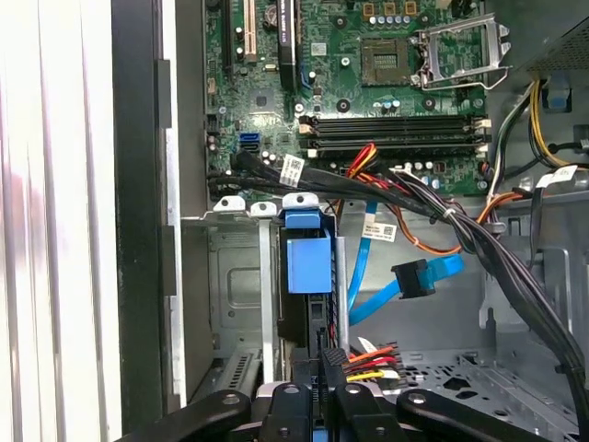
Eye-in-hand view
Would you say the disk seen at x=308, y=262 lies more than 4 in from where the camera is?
Yes.
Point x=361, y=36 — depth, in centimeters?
31.9 cm.
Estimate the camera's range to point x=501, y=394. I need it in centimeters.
25.7 cm.
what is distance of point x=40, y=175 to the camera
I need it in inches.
13.3 in.
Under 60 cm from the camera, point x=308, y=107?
Yes.
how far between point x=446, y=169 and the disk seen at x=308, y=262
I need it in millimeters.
199 mm.
